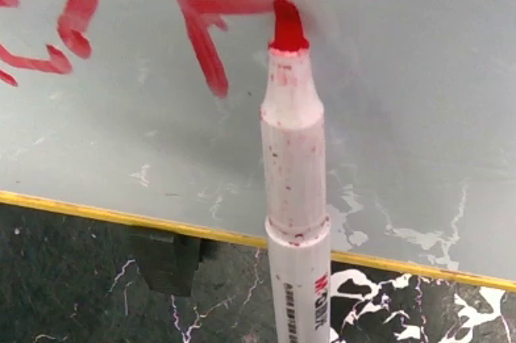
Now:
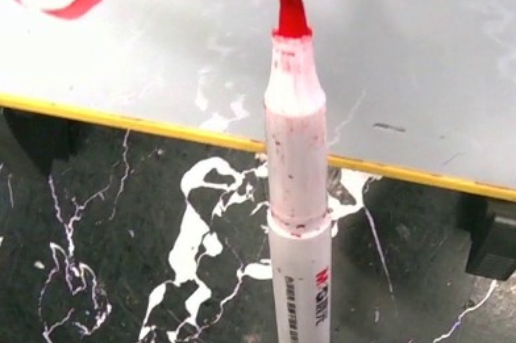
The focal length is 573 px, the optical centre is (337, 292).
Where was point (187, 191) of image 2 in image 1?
hidden
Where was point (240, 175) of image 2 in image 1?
[376, 285]
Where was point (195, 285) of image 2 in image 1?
out of view
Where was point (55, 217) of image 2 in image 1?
[173, 325]
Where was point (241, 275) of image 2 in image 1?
out of view
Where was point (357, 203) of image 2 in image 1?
[494, 311]
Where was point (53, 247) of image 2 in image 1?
out of view
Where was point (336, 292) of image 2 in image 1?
out of view
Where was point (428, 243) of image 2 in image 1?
out of view
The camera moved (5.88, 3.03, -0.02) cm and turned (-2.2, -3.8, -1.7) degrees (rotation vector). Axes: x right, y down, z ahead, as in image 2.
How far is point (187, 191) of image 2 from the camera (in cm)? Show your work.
Match in image 1: hidden, so can't triangulate
Estimated depth ≈ 19.7 cm
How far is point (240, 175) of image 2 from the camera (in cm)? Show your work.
Match in image 1: (376, 285)
Lens distortion: small
With the camera's turn undone = (376, 285) rotated by (2.2, 3.8, 1.7) degrees = (415, 265)
Disparity in x = 415 - 240 = 175 px
Pixels from centre = 415 - 337 = 78 px
Depth = (focal length * move right - pixels from centre * move ahead) / disparity = (573 * 5.88 - 78 * (-0.02)) / 175 = (3369.24 - (-1.56)) / 175 = 3370.8 / 175 = 19.3 cm
